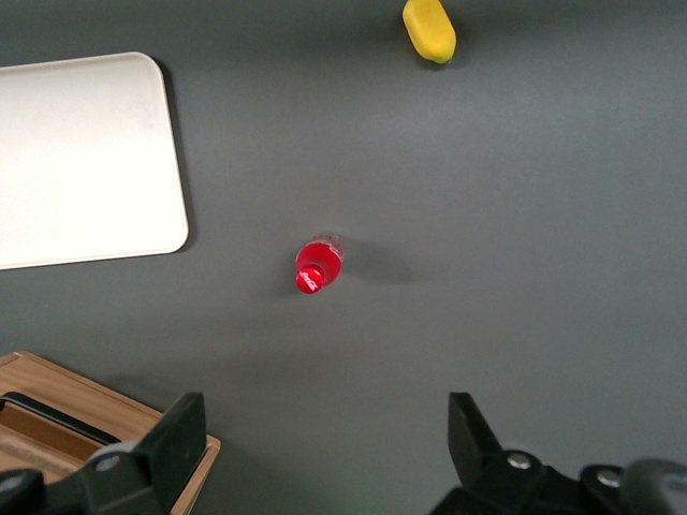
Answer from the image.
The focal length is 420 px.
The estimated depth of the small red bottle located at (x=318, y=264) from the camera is 0.432 m.
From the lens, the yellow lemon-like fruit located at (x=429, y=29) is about 0.506 m away.
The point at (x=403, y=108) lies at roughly 0.562 m from the camera.
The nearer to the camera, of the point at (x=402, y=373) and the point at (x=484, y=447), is the point at (x=484, y=447).
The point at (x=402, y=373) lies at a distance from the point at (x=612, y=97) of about 0.487 m.
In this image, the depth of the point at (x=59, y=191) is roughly 0.587 m.
